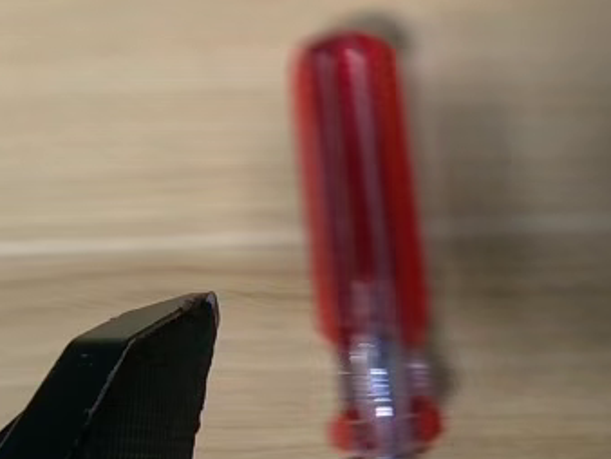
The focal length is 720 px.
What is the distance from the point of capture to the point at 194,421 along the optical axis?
96 mm

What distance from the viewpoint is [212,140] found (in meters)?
0.17

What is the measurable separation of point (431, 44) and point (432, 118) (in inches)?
0.73

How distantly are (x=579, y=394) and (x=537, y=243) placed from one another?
0.112ft

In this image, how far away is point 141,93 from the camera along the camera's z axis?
179 millimetres

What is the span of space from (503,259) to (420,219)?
0.02 m

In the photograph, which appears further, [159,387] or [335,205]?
[335,205]

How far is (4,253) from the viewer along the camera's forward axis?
0.18 meters

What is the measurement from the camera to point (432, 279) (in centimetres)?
15.7

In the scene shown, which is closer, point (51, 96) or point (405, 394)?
point (405, 394)

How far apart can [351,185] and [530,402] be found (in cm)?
6.0

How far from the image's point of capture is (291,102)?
17.1 cm

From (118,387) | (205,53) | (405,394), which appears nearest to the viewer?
(118,387)

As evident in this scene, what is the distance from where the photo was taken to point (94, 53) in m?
0.18

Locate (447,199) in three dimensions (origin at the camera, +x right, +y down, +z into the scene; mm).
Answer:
(32, -7, 160)

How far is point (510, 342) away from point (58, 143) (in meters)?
0.12

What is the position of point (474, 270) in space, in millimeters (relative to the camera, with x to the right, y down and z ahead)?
(37, 9, 155)

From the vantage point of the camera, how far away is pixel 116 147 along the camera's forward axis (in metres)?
0.18

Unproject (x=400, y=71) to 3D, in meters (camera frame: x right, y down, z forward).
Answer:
(0.022, -0.037, 0.168)

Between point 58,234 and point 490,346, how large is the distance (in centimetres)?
10.4

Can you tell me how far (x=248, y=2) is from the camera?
0.586ft

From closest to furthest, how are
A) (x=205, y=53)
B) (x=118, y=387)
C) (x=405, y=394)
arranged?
(x=118, y=387) < (x=405, y=394) < (x=205, y=53)
